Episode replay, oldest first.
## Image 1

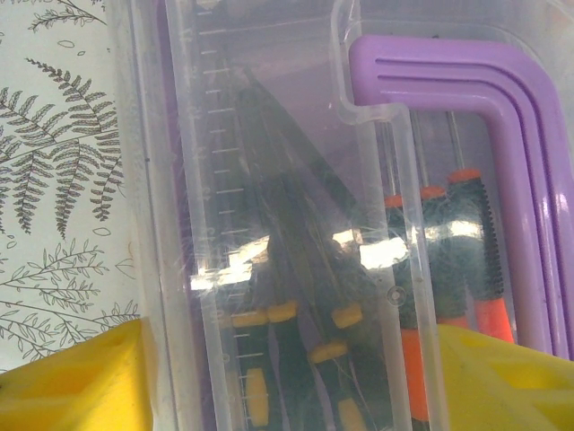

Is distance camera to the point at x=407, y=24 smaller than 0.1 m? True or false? False
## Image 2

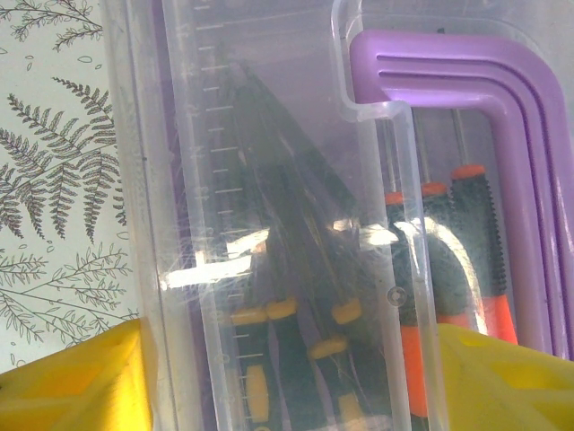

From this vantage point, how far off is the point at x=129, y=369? 0.078 m
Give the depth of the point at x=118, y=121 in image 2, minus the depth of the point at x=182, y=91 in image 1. 0.076 m
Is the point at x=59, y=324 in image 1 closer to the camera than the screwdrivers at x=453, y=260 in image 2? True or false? False
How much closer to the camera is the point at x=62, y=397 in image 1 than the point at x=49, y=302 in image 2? 0.149 m
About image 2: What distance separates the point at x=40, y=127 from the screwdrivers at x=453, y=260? 0.238 m
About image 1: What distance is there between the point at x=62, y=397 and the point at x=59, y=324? 0.159 m
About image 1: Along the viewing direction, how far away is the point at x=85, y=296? 0.195 m
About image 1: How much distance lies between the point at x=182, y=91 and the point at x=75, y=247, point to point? 0.120 m
